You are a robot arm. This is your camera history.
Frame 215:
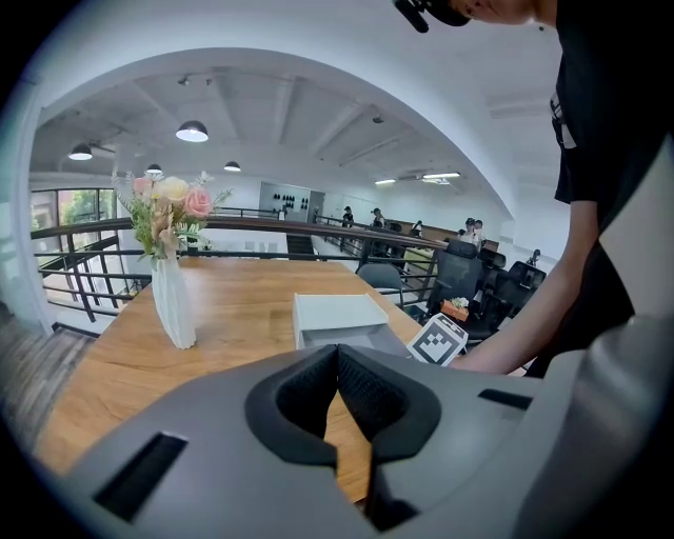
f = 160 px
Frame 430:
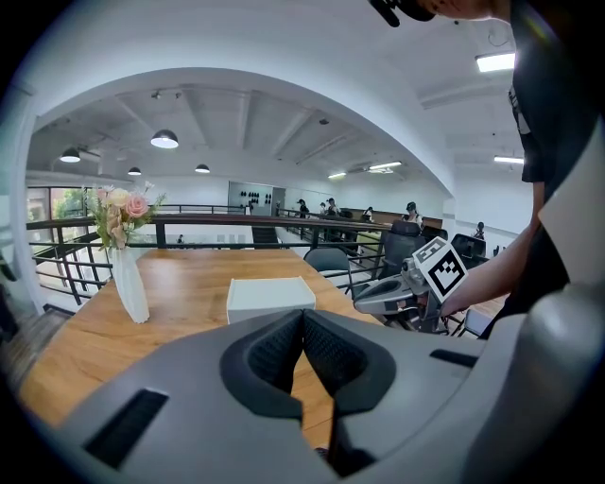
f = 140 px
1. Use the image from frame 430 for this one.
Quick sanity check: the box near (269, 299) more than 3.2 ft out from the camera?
Nope
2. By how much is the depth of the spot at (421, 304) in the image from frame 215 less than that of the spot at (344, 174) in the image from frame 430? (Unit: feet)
13.1
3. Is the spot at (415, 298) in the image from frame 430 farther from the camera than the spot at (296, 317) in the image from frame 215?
Nope
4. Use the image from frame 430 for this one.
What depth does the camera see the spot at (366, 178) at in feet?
18.1
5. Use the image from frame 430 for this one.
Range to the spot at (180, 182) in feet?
14.3
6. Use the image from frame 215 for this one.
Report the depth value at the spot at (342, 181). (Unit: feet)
19.2
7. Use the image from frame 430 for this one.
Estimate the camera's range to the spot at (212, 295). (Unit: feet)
1.5
